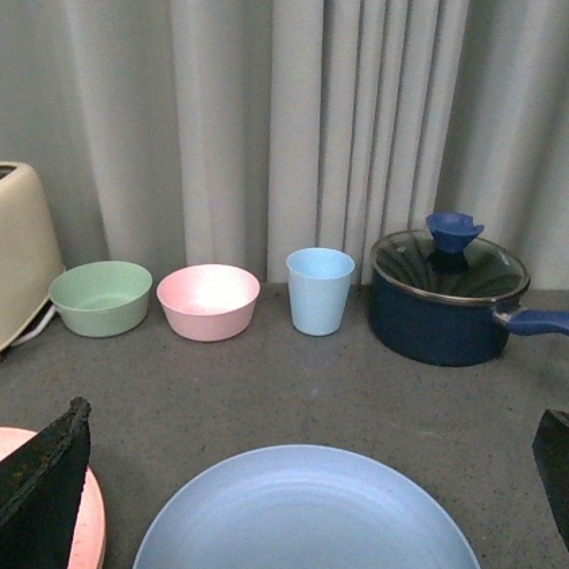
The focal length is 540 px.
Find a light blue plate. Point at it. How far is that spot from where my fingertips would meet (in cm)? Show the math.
Where the fingertips would meet: pixel (307, 425), depth ≈ 10.0 cm
Light blue plate: pixel (308, 540), depth ≈ 38.2 cm
Ahead = object depth − fingertip depth = 38.2 − 10.0 = 28.2 cm
Right of the fingertips ≈ 2.3 cm
Down from the fingertips ≈ 14.6 cm
Distance = √(ahead² + right² + down²) = √(28.2² + 2.3² + 14.6²) = 31.8 cm
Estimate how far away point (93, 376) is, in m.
0.542
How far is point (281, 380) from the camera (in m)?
0.542
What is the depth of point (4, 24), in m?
0.591
